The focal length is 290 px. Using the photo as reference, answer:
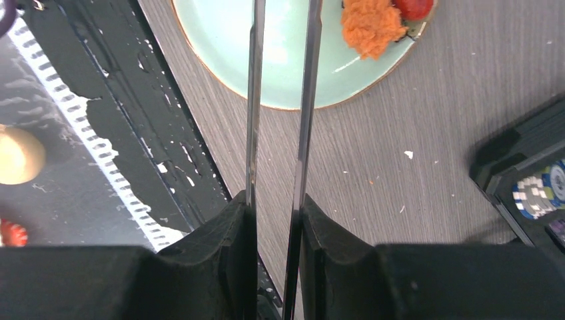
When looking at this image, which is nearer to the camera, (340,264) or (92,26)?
(340,264)

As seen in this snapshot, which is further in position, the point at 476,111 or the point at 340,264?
the point at 476,111

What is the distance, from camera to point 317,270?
0.07m

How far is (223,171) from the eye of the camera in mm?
311

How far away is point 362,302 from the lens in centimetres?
4.3

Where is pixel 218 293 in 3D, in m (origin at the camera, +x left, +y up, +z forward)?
(0.013, -0.028, 0.063)

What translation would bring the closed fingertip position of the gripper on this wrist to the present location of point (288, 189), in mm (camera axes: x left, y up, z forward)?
(-14, -9, 163)

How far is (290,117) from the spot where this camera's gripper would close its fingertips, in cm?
14.0

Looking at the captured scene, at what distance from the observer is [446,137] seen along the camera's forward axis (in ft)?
0.87

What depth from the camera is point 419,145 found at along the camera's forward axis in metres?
0.27

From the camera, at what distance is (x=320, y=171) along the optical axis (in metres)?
0.30

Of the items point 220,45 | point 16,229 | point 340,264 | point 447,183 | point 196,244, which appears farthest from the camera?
point 16,229

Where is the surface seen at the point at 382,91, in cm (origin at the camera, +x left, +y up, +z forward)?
(-9.1, 6.4, 25.2)

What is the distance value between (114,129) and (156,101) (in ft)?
0.20

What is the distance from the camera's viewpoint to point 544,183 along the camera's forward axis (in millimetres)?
215

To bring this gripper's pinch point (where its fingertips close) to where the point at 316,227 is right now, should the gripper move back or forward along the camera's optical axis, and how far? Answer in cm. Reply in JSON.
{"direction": "back", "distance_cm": 5.5}

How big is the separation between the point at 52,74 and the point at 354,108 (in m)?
0.29

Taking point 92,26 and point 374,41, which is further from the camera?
point 92,26

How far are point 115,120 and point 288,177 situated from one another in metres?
0.19

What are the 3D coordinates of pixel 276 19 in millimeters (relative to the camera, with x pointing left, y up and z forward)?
(2, 115, 229)

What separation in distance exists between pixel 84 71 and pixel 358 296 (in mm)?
320

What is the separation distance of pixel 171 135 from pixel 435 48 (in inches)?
10.02

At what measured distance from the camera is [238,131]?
0.942ft

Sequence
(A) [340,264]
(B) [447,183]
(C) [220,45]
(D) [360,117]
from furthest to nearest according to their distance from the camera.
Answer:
(B) [447,183] → (D) [360,117] → (C) [220,45] → (A) [340,264]

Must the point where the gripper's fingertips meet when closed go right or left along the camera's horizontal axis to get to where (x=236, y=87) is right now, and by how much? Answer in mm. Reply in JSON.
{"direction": "left", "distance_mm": 33}

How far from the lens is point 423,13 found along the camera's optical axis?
0.623 feet

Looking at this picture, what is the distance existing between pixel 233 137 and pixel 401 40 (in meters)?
0.17
